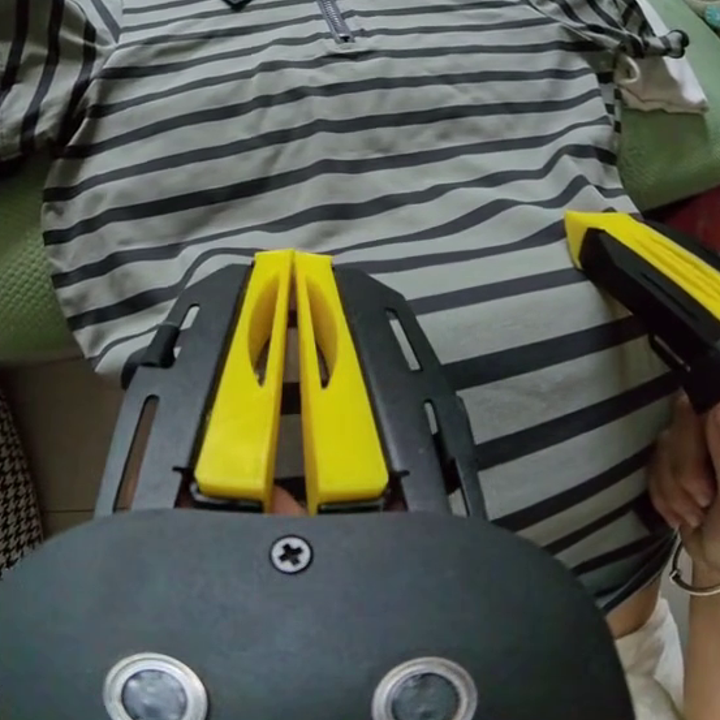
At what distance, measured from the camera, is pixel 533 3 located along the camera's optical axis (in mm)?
231

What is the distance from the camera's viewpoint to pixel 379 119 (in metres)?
0.22

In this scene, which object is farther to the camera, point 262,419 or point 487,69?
point 487,69

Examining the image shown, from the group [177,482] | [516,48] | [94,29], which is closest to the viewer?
[177,482]

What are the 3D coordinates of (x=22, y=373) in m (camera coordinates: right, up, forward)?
(-0.609, -0.061, 0.495)

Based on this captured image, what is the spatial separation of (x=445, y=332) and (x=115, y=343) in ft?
0.63

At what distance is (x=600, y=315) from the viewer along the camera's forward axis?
18.7 cm

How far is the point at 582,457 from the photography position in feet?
0.62

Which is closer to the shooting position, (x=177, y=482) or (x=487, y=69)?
(x=177, y=482)

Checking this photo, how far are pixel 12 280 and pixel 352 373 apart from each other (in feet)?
0.90

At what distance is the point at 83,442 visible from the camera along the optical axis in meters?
0.52

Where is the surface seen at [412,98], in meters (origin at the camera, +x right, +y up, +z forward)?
(0.045, 0.184, 0.220)

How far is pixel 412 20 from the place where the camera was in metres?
0.23

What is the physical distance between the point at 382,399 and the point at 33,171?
11.74 inches

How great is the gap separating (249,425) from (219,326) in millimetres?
29

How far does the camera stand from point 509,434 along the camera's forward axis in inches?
7.16

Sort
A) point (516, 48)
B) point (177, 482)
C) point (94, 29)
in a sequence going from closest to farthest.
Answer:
point (177, 482)
point (94, 29)
point (516, 48)

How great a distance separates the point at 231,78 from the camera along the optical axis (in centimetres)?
20.4

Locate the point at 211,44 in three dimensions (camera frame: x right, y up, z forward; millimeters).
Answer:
(-113, 249, 203)

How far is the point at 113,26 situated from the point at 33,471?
0.73 metres

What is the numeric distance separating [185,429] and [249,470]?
0.63 inches

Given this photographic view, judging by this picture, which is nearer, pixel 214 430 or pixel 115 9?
pixel 214 430

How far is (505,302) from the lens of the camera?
0.18m
